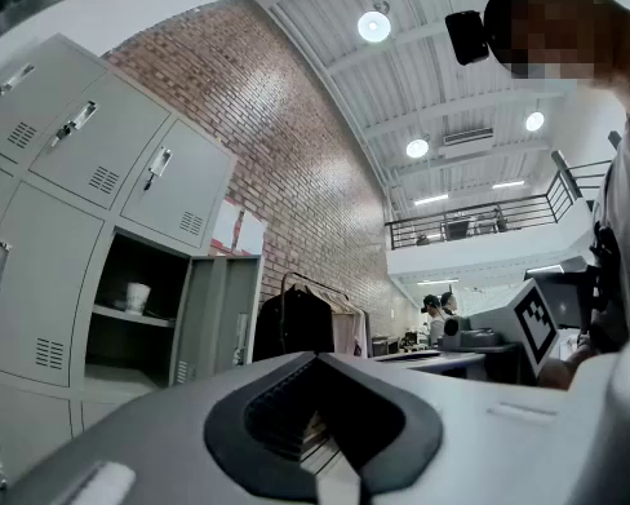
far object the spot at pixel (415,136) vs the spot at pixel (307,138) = The spot at pixel (415,136).
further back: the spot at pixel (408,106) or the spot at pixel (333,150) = The spot at pixel (408,106).
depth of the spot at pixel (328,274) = 2.21 m.
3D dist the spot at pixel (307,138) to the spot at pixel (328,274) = 1.72 m.
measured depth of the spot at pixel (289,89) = 2.11 m.
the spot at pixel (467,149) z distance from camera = 3.78 m.
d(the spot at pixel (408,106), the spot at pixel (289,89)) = 2.91 m.
